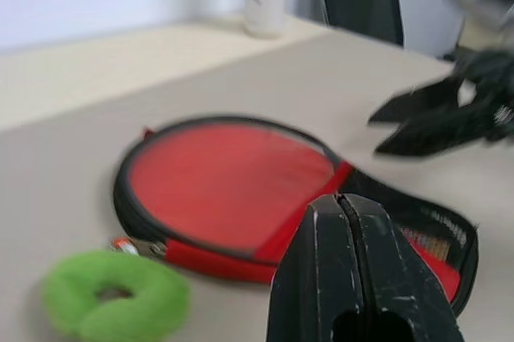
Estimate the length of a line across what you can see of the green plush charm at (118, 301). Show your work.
True span: about 7.9 cm
Endpoints: (42, 287), (187, 314)
Span in pixels = sqrt((187 - 42)^2 + (314 - 287)^2) = 147 px
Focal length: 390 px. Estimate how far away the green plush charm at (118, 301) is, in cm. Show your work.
Distance = focal length * true span / span in pixels = 390 * 7.9 / 147 = 21.0 cm
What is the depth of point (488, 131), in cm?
25.5
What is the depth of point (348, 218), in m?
0.080
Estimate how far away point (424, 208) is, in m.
0.297
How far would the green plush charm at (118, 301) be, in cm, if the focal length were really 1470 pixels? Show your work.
Distance = focal length * true span / span in pixels = 1470 * 7.9 / 147 = 79.0 cm
